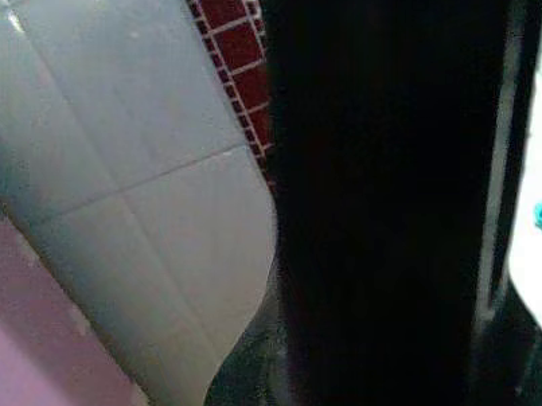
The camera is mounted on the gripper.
**Which of the point at (4, 218) and the point at (63, 223) is at the front, depth-wise? Answer in a sentence.**
Pretty sure it's the point at (4, 218).

**How far is the point at (320, 53) away from the point at (63, 223)? Tell me briefly.**
About 775 mm.

**Tell me the distance from the viewpoint to the point at (250, 125). Tell me briefly.**
About 692 mm from the camera.

